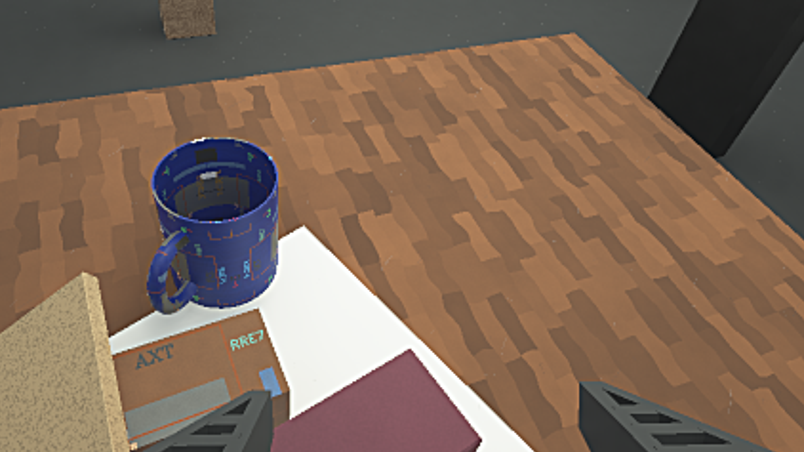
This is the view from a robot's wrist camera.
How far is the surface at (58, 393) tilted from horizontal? 33 degrees
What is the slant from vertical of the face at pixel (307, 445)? 90 degrees
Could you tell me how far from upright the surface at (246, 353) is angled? 90 degrees
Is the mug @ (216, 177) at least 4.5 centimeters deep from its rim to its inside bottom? Yes
